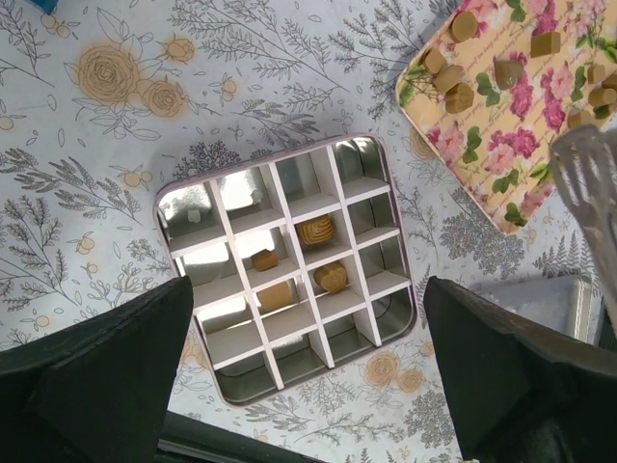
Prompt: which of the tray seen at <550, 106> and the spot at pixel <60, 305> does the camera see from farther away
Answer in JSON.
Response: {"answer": "tray seen at <550, 106>"}

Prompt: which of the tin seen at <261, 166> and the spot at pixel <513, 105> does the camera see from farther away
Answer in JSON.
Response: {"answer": "spot at pixel <513, 105>"}

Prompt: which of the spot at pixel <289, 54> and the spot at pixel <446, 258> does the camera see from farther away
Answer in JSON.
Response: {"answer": "spot at pixel <446, 258>"}

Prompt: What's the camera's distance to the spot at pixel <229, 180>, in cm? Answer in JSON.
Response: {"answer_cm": 33.5}

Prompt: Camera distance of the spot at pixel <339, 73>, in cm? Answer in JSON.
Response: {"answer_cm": 36.1}

